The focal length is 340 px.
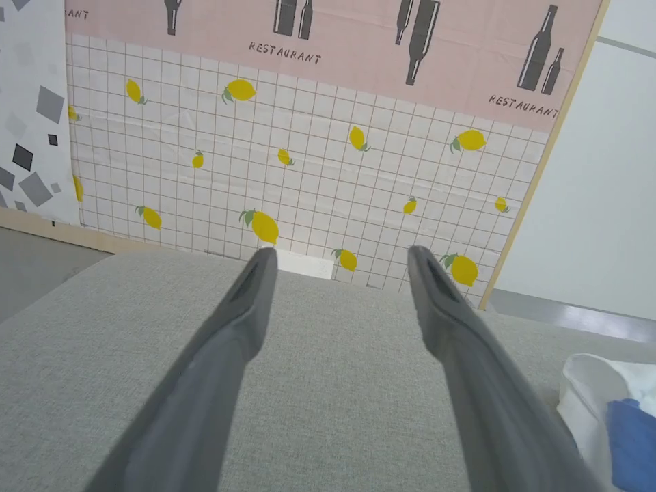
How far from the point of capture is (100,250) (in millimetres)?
1088

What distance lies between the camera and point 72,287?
15.01 inches

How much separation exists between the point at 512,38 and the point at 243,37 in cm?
63.6

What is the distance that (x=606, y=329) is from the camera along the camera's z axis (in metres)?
1.197

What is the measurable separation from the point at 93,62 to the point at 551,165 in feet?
4.373

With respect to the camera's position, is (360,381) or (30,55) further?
(30,55)

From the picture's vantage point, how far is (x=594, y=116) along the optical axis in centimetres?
94.9

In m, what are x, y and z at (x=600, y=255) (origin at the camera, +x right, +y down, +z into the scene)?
(0.924, 0.031, 1.116)

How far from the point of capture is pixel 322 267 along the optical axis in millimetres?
970

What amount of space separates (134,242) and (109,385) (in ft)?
2.965

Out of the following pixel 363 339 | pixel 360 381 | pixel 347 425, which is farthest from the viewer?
pixel 363 339

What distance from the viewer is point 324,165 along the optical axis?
90.1 centimetres

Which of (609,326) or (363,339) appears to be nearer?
(363,339)

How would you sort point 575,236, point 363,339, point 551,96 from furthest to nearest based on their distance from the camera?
point 575,236 → point 551,96 → point 363,339

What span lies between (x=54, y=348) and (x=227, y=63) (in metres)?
0.757

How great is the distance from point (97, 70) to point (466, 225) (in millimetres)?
1074

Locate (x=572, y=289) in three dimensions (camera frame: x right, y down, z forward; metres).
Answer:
(0.865, 0.154, 1.174)

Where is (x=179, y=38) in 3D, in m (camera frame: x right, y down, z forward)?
(-0.368, -0.514, 0.799)

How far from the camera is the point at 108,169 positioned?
963 mm

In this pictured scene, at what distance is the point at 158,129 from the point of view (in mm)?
899

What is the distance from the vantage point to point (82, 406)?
0.809 ft

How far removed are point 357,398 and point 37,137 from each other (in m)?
1.175
